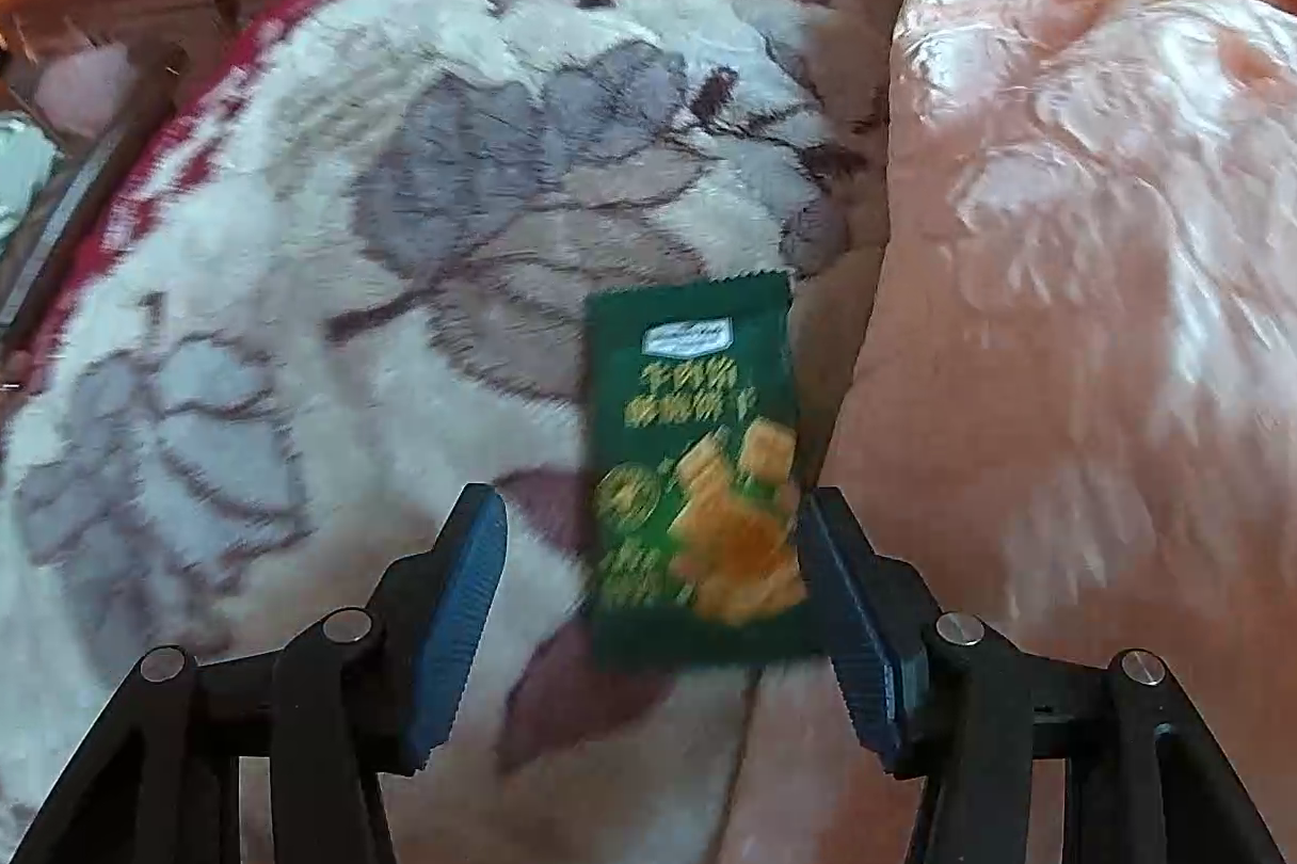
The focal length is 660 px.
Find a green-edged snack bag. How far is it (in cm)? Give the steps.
Pixel: (695, 498)
Edges: (595, 482), (794, 465)
Size in pixels = sqrt((794 - 595)**2 + (482 - 465)**2) = 200 px
Physical size ~ 4.5 cm
Depth = focal length * physical size / size in pixels = 660 * 4.5 / 200 = 14.8 cm
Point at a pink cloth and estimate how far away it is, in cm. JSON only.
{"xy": [1181, 387], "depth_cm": 7.1}
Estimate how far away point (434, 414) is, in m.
0.16
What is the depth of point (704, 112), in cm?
20.7
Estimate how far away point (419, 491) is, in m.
0.15
